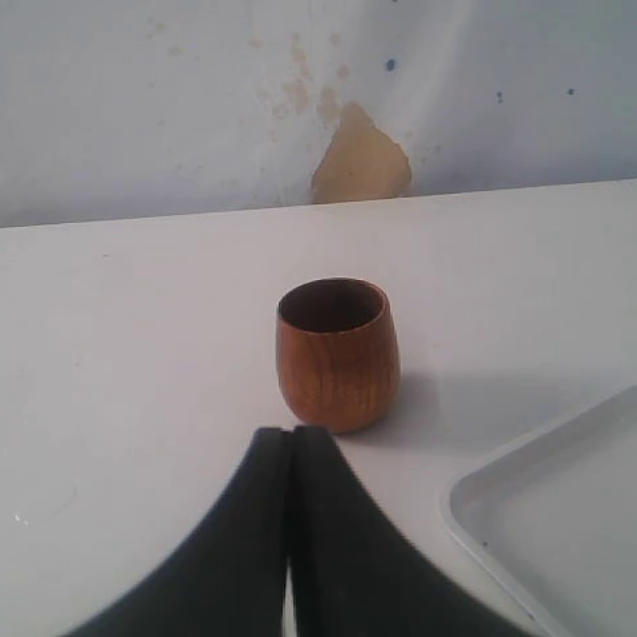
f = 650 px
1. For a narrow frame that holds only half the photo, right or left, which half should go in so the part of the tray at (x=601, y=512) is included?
right
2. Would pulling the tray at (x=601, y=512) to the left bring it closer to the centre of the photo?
yes
